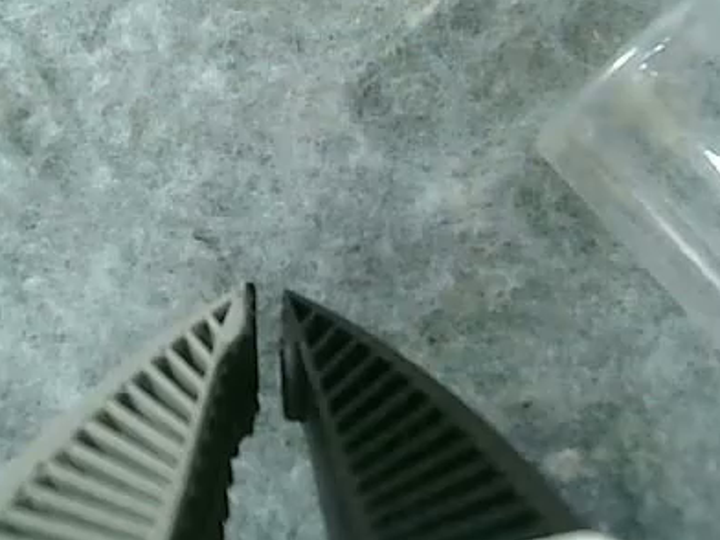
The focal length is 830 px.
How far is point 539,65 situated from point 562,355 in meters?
0.053

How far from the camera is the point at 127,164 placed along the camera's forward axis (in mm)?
149

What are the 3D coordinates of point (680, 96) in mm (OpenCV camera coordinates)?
(57, -31, 148)

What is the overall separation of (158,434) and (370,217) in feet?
0.204

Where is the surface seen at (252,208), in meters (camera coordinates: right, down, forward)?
(-0.019, -0.011, 0.147)

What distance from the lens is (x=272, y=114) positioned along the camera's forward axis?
150mm

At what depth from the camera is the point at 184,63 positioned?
0.498 feet

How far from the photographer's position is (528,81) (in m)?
0.150

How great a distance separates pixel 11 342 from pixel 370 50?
0.082 m

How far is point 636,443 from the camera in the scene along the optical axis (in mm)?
140

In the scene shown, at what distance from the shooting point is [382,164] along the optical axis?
0.486ft

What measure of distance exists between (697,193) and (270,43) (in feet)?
0.266

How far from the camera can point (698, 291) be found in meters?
0.144

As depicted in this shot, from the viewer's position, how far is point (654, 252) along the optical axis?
0.145m

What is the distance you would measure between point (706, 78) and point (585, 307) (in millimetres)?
47

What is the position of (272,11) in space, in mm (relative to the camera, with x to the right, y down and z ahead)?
(-16, -48, 153)

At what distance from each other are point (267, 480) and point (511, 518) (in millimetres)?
65

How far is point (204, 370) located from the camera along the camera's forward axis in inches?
4.33
